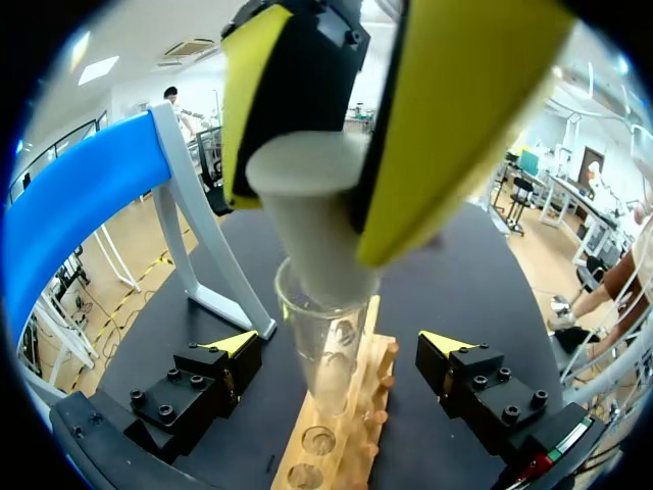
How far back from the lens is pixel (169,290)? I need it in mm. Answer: 288
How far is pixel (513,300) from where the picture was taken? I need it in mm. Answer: 282
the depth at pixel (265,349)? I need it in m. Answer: 0.233
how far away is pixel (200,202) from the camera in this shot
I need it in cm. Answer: 13.7
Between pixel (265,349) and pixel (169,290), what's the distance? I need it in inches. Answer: 8.5
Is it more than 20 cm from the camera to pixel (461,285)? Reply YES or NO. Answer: YES
